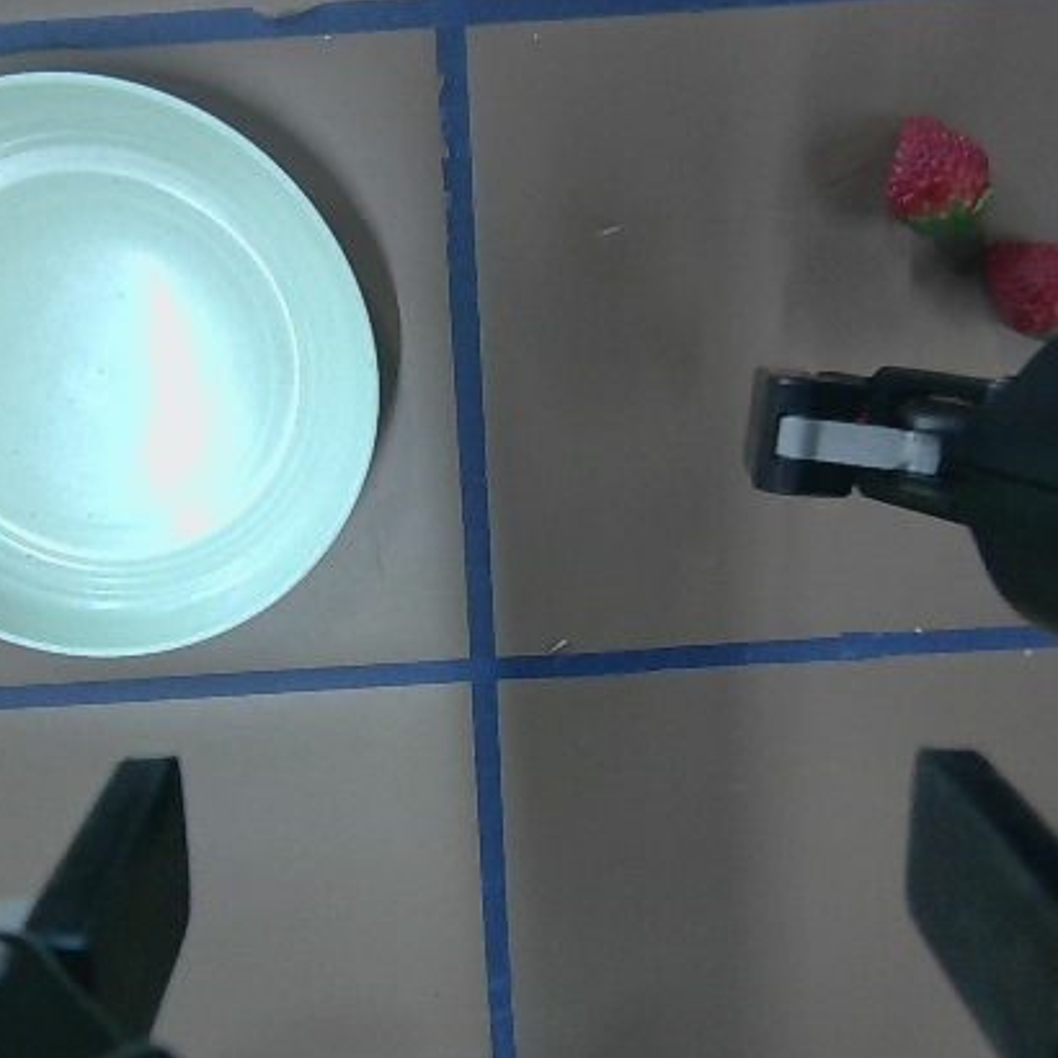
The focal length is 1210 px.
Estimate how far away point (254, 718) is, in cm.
47.2
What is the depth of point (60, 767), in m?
0.479
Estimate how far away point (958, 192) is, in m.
0.381
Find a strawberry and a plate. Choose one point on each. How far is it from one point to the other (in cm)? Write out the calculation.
Strawberry: at (940, 192), depth: about 38.2 cm
Plate: at (73, 331), depth: about 41.8 cm
Difference in the image plane: about 28.9 cm
Depth difference = 41.8 - 38.2 = 3.6 cm
Straight-line distance = sqrt(difference in the image plane^2 + depth difference^2) = sqrt(28.9^2 + 3.6^2) = 29.1 cm
